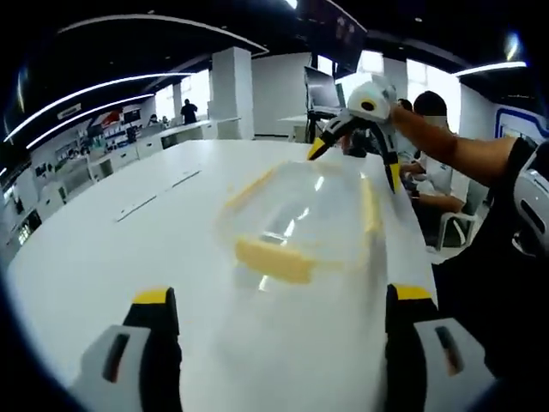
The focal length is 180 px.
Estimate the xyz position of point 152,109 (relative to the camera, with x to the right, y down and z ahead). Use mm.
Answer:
(-5188, -3896, 5256)

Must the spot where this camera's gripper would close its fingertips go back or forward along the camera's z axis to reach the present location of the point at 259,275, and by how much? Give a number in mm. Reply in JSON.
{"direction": "forward", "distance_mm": 71}

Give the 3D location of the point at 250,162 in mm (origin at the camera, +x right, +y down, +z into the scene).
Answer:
(-91, -132, 550)

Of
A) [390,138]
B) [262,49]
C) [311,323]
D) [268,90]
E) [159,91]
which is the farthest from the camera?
[159,91]

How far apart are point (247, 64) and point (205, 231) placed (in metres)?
4.734

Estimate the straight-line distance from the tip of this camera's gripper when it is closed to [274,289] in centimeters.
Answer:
6.9

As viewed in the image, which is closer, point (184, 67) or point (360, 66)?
point (360, 66)

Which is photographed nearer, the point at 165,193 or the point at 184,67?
the point at 165,193

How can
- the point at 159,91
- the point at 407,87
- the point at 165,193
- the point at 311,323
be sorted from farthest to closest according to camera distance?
the point at 159,91 > the point at 407,87 > the point at 165,193 > the point at 311,323

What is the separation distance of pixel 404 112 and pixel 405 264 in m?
0.300

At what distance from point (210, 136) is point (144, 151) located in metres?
1.226

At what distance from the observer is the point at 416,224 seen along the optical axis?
26.1 cm

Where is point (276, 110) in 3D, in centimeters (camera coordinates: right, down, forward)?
(-7.4, -257.9, 446.7)

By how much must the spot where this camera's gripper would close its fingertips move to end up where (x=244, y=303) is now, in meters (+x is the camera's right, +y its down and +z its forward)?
(-0.034, 0.050, 0.040)

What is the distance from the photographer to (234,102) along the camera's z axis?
356.0 centimetres

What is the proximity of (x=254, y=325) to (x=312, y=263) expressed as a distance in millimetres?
92

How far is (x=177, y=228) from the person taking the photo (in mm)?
269

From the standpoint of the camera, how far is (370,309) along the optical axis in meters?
0.147

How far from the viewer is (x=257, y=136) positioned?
15.962 ft

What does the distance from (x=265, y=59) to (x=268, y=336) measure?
5.565 metres

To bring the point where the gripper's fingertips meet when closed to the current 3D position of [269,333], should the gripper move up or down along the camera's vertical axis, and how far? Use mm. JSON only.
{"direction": "down", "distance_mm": 67}

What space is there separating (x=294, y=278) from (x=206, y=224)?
0.209 metres

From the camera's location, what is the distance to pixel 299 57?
351.2cm

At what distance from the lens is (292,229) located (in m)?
0.267

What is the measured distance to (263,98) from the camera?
4.417 meters

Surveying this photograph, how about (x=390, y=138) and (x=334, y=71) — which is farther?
(x=334, y=71)

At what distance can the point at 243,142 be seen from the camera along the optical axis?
2.701 ft
